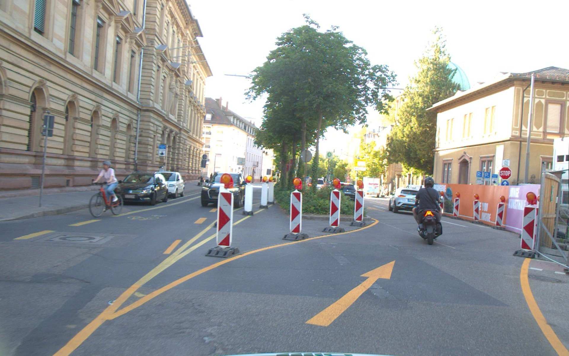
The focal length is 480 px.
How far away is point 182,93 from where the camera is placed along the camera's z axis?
162 feet

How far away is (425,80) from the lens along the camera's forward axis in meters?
55.6

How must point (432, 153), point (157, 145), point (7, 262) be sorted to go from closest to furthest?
point (7, 262)
point (157, 145)
point (432, 153)

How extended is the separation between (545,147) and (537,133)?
3.96ft

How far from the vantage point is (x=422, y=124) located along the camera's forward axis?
55.0 m

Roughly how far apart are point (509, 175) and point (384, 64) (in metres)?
19.1

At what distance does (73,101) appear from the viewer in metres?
23.1

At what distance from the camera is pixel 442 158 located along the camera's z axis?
4968cm

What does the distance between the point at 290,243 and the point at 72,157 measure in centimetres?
1655

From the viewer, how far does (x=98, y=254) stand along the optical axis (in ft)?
28.2

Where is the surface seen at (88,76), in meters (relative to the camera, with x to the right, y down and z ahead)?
(-10.10, -4.70, 24.06)

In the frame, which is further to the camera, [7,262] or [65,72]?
[65,72]

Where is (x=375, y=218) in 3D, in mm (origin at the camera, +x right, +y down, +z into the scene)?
(3525, 1696, 19463)

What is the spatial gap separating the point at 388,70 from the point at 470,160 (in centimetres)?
2829

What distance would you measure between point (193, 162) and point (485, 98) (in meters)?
39.2

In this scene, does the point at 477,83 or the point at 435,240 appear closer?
the point at 435,240

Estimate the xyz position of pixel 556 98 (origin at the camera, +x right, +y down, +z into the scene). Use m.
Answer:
(21.28, -5.76, 38.01)

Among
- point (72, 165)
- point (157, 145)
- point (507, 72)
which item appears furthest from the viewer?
point (507, 72)

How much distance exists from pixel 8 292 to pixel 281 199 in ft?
76.0

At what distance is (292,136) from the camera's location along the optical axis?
1328 inches

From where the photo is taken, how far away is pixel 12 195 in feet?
57.4

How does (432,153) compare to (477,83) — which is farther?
(432,153)

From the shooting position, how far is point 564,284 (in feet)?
25.2
